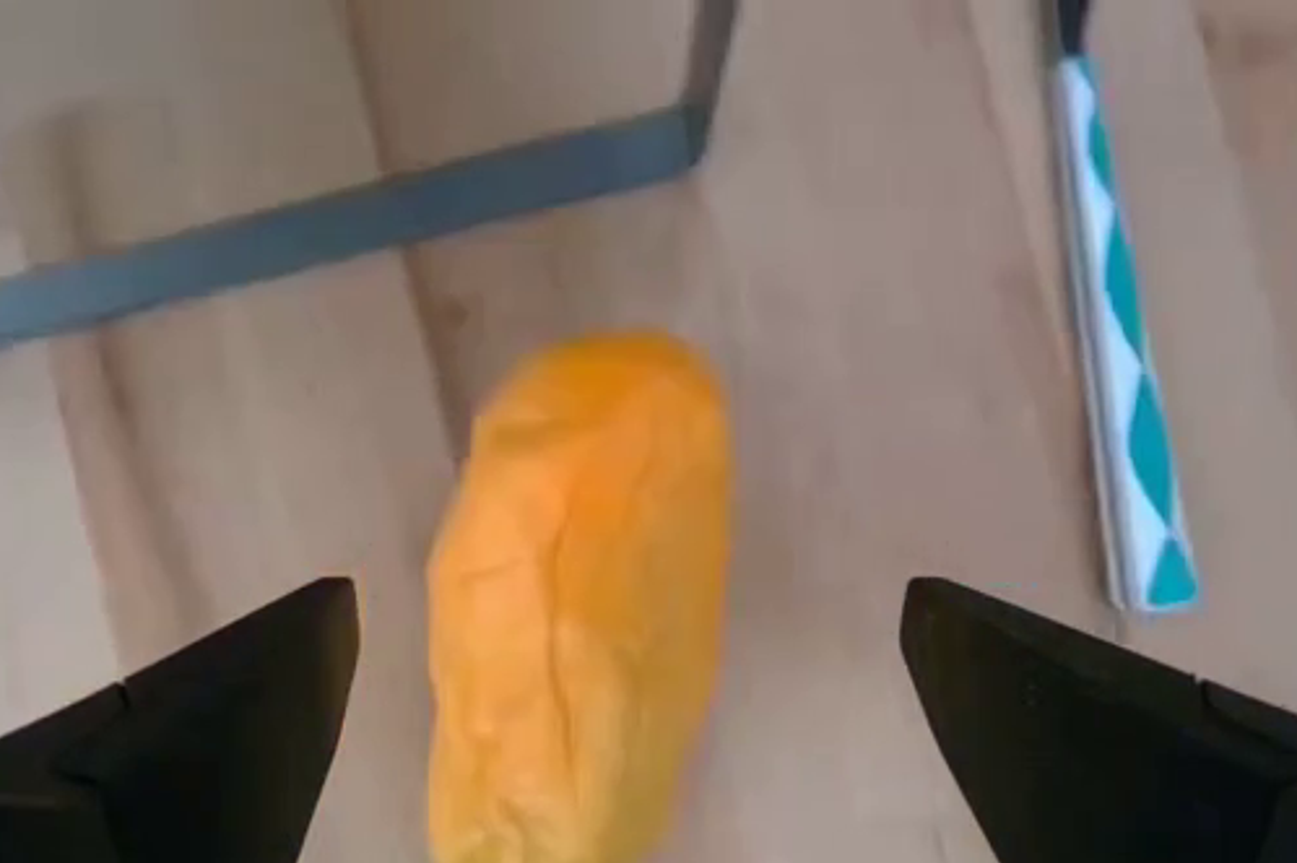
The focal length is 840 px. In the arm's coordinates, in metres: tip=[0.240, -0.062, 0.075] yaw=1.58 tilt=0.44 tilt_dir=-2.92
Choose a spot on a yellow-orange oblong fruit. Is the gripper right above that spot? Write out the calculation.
Yellow-orange oblong fruit: at (580, 612)
Spot straight below the gripper: (641, 605)
Offset right in the picture ≈ -0.010 m
Offset up in the picture ≈ -0.001 m
Picture right, in the arm's axes = (cos(yaw), sin(yaw)) = (cos(1.58), sin(1.58)) = (-0.009, 1.000)
Picture up, in the arm's axes = (-sin(yaw), cos(yaw)) = (-1.000, -0.009)
Move = offset right × picture right + offset up × picture up = -0.010 × (-0.009, 1.000) + (-0.001) × (-1.000, -0.009) = (0.001, -0.010) m
New position = tip + move = (0.240, -0.062) + (0.001, -0.010) = (0.241, -0.072) m
Distance to move = √(0.001² + (-0.010)²) = 0.010 m
Lined up (within 0.02 m)? 0.010 < 0.02, so yes
